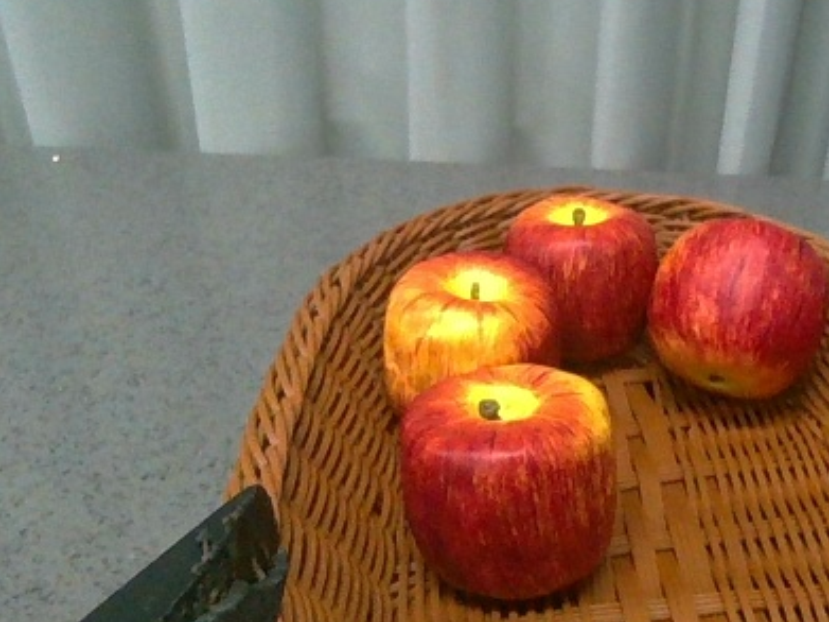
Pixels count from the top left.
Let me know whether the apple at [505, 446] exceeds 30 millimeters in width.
yes
